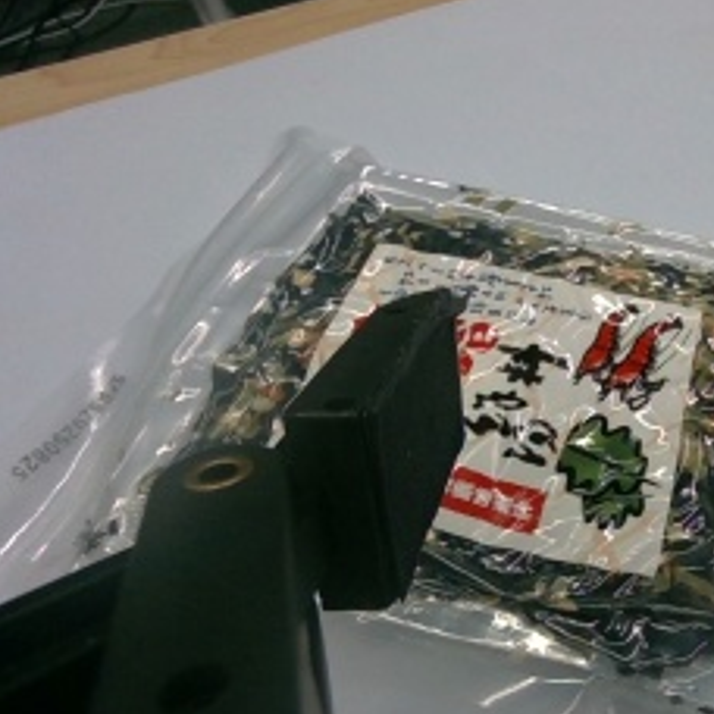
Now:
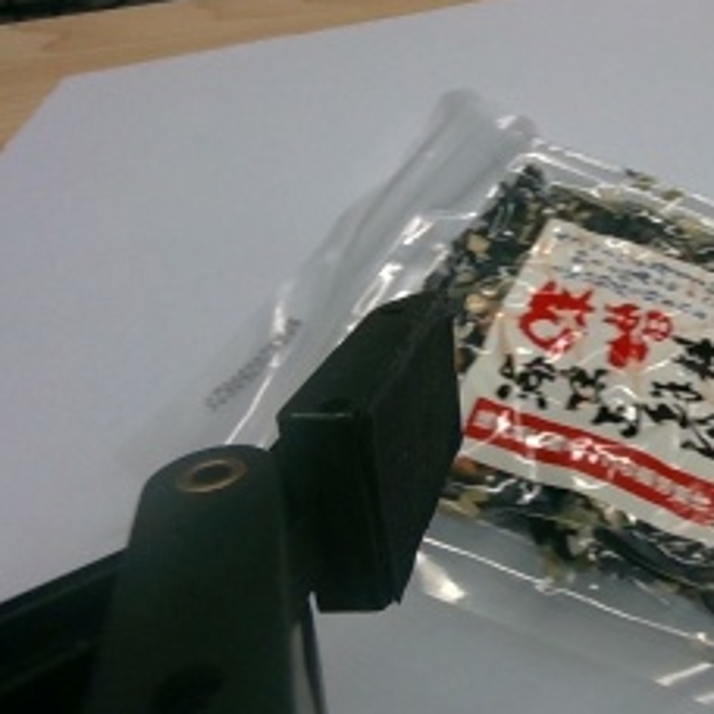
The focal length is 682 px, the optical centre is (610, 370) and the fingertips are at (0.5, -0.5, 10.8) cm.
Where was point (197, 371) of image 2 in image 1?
out of view
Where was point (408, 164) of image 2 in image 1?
[237, 206]
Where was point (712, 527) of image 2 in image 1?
[533, 534]
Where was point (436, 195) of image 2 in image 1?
[263, 234]
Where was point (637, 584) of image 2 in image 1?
[455, 602]
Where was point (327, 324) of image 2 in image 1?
[145, 378]
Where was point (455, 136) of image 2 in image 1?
[287, 173]
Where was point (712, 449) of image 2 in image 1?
[534, 454]
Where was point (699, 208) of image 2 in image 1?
[534, 214]
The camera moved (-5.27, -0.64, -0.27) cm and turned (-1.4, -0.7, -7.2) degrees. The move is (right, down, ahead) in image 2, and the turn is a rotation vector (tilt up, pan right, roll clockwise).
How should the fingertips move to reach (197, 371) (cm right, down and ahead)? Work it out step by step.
Match in image 1: out of view, so can't triangulate
Estimated depth ≈ 21.1 cm
Right of the camera = (x − centre x) × depth ÷ focal length = (197 − 610) × 21.1 ÷ 682 = -12.8 cm
Down from the camera = (y − centre y) × depth ÷ focal length = (371 − 370) × 21.1 ÷ 682 = 0.0 cm
From the fingertips = (right, down, depth) − fingertips = (-12.8, 0.0, 21.1) − (0.5, -0.5, 10.8) = (-13.3, 0.5, 10.3) cm
Between the fingers? no
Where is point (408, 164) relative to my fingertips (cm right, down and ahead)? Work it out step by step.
Match in image 1: (237, 206)
Lens distortion: small
Without the rotation = (237, 206) rotated by (1.4, 0.7, 7.2) degrees = (270, 144)
Shift in x = 270 − 408 = -138 px
Pixels from centre = 270 − 610 = -340 px
Depth = (focal length × move right − pixels from centre × move ahead) ÷ shift = (682 × (-5.27) − (-340) × (-0.27)) ÷ (-138) = (-3594.14 − 91.8) ÷ (-138) = -3685.94 ÷ (-138) = 26.7 cm
Right of the camera = (x − centre x) × depth ÷ focal length = (408 − 610) × 26.7 ÷ 682 = -7.9 cm
Down from the camera = (y − centre y) × depth ÷ focal length = (164 − 370) × 26.7 ÷ 682 = -8.1 cm
From the fingertips = (right, down, depth) − fingertips = (-7.9, -8.1, 26.7) − (0.5, -0.5, 10.8) = (-8.4, -7.6, 15.9) cm
Between the fingers? no
